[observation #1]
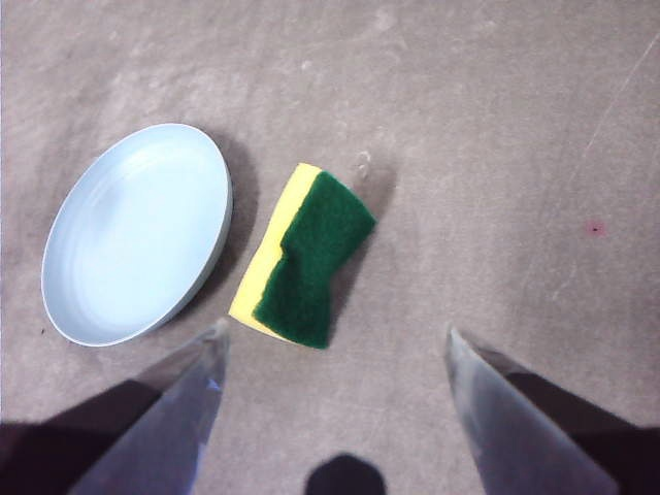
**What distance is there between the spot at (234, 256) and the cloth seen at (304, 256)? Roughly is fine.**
Looks like 4 in.

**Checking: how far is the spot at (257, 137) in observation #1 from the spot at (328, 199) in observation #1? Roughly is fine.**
6 in or so.

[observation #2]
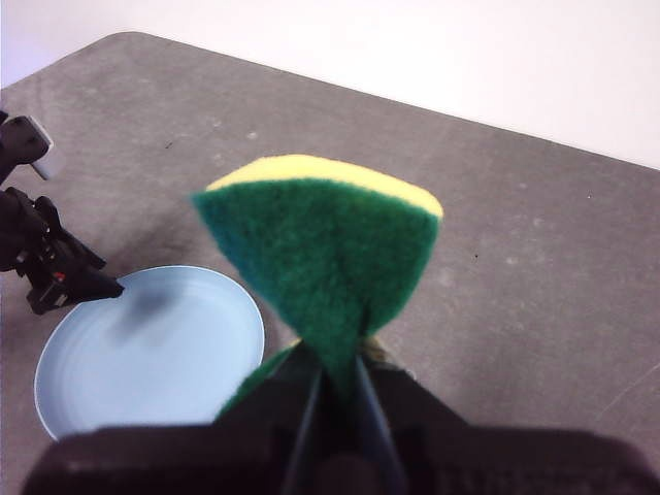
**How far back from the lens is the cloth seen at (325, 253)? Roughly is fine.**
The depth is 4 in.

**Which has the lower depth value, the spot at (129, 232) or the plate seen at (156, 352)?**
The plate seen at (156, 352), it seems.

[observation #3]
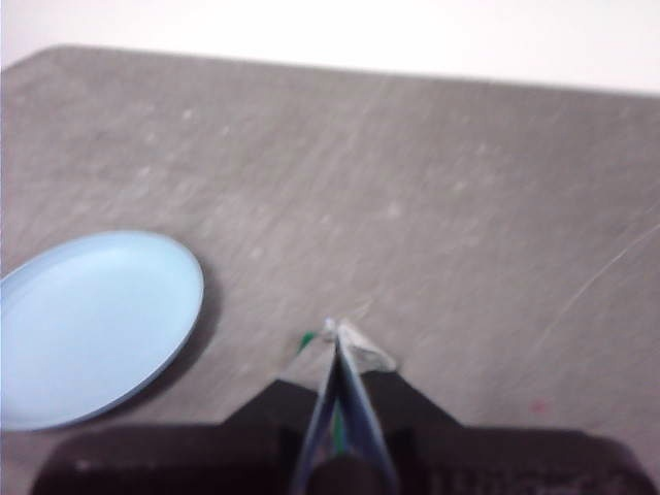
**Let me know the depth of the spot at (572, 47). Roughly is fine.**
The depth is 26 in.

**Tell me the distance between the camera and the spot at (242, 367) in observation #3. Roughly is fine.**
I'd say 15 in.

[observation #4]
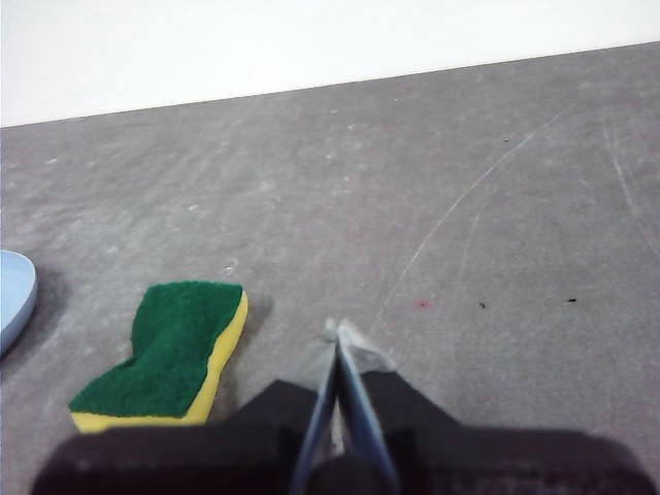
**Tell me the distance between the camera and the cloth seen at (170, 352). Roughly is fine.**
Estimated at 10 in.

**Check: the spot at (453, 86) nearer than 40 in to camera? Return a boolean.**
True

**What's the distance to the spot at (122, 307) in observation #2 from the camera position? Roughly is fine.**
Its depth is about 19 in.

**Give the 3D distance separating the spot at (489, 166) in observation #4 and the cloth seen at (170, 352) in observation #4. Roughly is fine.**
Approximately 13 in.

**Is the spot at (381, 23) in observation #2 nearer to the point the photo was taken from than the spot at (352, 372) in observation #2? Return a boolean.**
False

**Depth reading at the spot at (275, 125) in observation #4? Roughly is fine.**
Depth: 25 in.

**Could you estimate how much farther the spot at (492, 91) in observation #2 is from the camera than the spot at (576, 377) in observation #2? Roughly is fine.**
About 10 in.

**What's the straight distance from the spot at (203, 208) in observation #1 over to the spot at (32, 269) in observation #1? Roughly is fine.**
8 in or so.

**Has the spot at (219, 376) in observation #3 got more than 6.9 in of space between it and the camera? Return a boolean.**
True

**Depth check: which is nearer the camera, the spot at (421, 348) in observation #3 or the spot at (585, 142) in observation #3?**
I'd say the spot at (421, 348) in observation #3.

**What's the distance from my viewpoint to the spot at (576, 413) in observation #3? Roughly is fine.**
13 in, roughly.

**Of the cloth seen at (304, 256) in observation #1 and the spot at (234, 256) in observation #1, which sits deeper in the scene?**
The spot at (234, 256) in observation #1.

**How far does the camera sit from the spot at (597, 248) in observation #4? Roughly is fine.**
Depth: 13 in.

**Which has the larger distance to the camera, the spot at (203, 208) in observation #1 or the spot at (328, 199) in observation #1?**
The spot at (203, 208) in observation #1, by depth.

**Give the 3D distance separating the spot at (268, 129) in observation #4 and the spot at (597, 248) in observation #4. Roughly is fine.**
It's about 17 in.

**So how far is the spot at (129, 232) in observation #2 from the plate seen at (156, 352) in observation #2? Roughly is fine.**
They're about 7 in apart.

